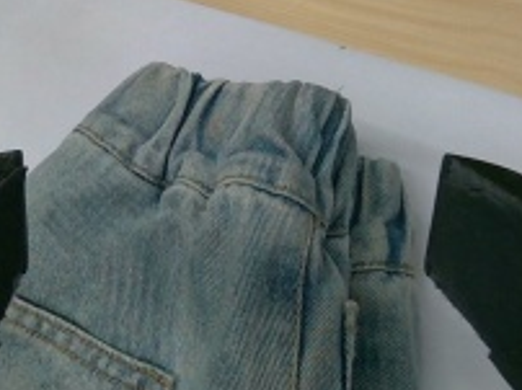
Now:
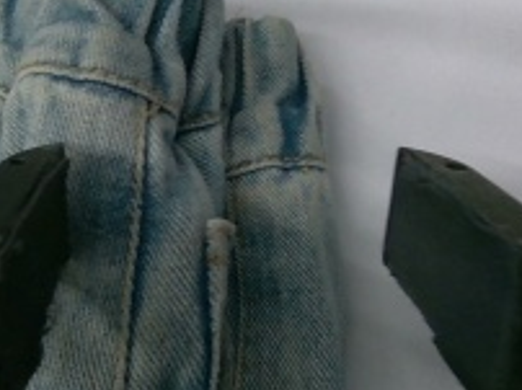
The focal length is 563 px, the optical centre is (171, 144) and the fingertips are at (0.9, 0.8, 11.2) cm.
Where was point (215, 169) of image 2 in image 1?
[345, 265]
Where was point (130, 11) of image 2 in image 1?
[304, 151]
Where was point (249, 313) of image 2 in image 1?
[357, 372]
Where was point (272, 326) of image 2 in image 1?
[371, 384]
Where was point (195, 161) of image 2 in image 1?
[332, 258]
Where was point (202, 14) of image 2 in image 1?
[344, 156]
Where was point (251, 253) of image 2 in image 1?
[359, 329]
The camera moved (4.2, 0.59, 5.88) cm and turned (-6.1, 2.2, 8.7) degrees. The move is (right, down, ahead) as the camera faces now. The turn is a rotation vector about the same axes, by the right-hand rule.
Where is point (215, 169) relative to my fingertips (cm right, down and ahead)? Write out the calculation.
In image 1: (345, 265)
Lens distortion: small
With the camera's turn undone = (345, 265) rotated by (6.1, -2.2, -8.7) degrees = (331, 177)
Shift in x = 331 − 215 = 116 px
Pixels from centre = 331 − 171 = 160 px
Depth = (focal length × move right − pixels from centre × move ahead) / shift = (563 × 4.2 − 160 × 5.88) / 116 = (2364.6 − 940.8) / 116 = 1423.8 / 116 = 12.3 cm
Right of the camera = (x − centre x) × depth / focal length = (215 − 171) × 12.3 / 563 = 1.0 cm
Down from the camera = (y − centre y) × depth / focal length = (169 − 144) × 12.3 / 563 = 0.5 cm
From the fingertips = (right, down, depth) − fingertips = (1.0, 0.5, 12.3) − (0.9, 0.8, 11.2) = (0.1, -0.3, 1.1) cm
Between the fingers? maybe
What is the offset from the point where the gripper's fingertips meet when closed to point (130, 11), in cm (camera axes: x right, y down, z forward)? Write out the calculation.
In image 1: (304, 151)
Lens distortion: small
With the camera's turn undone = (304, 151) rotated by (6.1, -2.2, -8.7) degrees = (277, 73)
Shift in x = 277 − 130 = 147 px
Pixels from centre = 277 − 171 = 106 px
Depth = (focal length × move right − pixels from centre × move ahead) / shift = (563 × 4.2 − 106 × 5.88) / 147 = (2364.6 − 623.28) / 147 = 1741.32 / 147 = 11.8 cm
Right of the camera = (x − centre x) × depth / focal length = (130 − 171) × 11.8 / 563 = -0.9 cm
Down from the camera = (y − centre y) × depth / focal length = (11 − 144) × 11.8 / 563 = -2.8 cm
From the fingertips = (right, down, depth) − fingertips = (-0.9, -2.8, 11.8) − (0.9, 0.8, 11.2) = (-1.8, -3.6, 0.6) cm
Between the fingers? no
